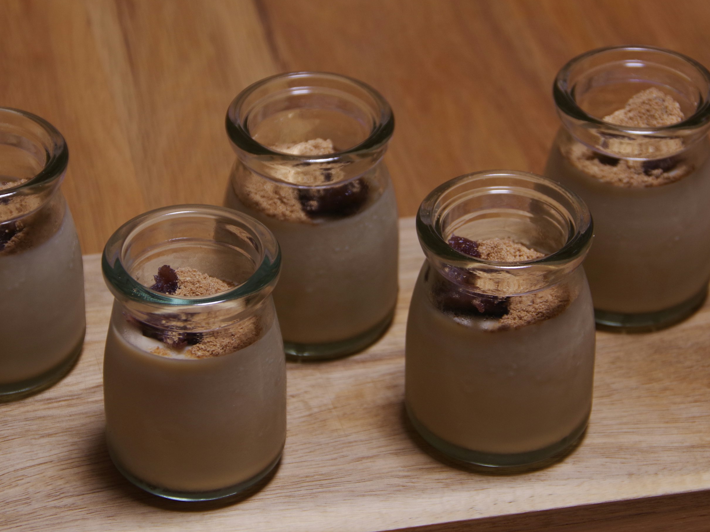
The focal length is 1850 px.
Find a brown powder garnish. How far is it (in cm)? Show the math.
Pixel: (504, 284)
Edges: (451, 237), (548, 319)
Size in pixels = sqrt((548 - 451)**2 + (319 - 237)**2) = 127 px
Real size ~ 3.9 cm
Depth = focal length * real size / size in pixels = 1850 * 3.9 / 127 = 56.8 cm
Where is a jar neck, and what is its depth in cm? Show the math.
Pixel: (199, 252)
Edges: (102, 268), (280, 264)
Size in pixels = sqrt((280 - 102)**2 + (268 - 264)**2) = 178 px
Real size ~ 5.4 cm
Depth = focal length * real size / size in pixels = 1850 * 5.4 / 178 = 56.1 cm
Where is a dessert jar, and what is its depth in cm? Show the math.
Pixel: (501, 321)
Edges: (498, 467), (503, 170)
Size in pixels = sqrt((503 - 498)**2 + (467 - 170)**2) = 297 px
Real size ~ 9.2 cm
Depth = focal length * real size / size in pixels = 1850 * 9.2 / 297 = 57.3 cm
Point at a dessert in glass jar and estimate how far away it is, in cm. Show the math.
Pixel: (194, 354)
Edges: (190, 207), (199, 500)
Size in pixels = sqrt((199 - 190)**2 + (500 - 207)**2) = 293 px
Real size ~ 8.8 cm
Depth = focal length * real size / size in pixels = 1850 * 8.8 / 293 = 55.6 cm
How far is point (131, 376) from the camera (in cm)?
55.2
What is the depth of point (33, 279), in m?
0.589
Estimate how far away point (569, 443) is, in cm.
59.6
